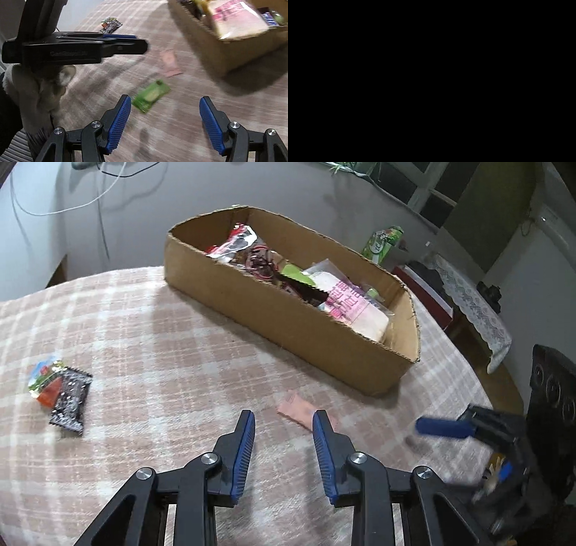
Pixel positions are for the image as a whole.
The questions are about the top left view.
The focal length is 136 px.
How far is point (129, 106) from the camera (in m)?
0.116
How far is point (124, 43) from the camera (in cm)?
14.5
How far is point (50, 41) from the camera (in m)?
0.084
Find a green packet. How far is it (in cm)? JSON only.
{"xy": [151, 94], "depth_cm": 16.5}
